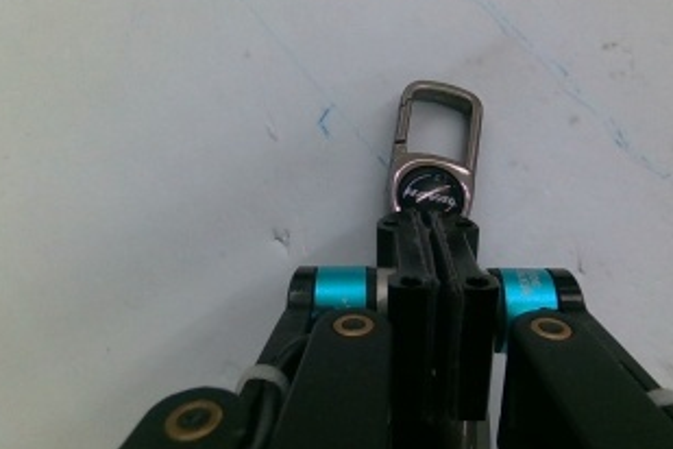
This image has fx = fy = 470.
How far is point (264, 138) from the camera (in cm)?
12.5
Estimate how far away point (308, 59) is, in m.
0.13
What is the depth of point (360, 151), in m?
0.12
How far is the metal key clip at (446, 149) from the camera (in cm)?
11.6
